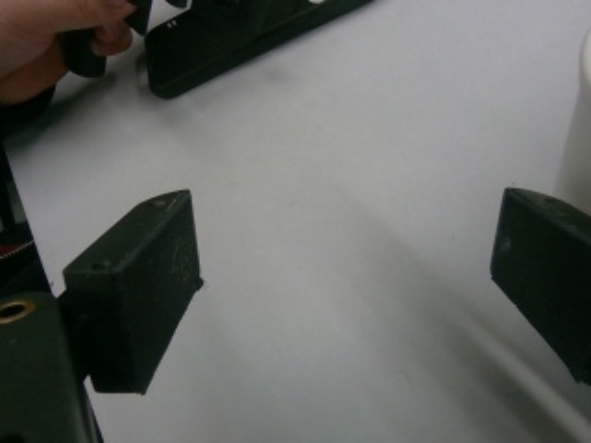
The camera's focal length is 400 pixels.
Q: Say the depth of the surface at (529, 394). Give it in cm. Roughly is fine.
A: About 12 cm.
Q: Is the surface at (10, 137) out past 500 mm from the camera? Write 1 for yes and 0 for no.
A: 0
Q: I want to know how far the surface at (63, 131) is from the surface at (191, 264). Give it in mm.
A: About 241 mm.
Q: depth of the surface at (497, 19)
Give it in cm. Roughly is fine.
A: About 20 cm.
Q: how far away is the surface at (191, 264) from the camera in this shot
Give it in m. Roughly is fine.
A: About 0.10 m.
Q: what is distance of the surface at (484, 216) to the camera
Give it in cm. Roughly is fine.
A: About 15 cm.
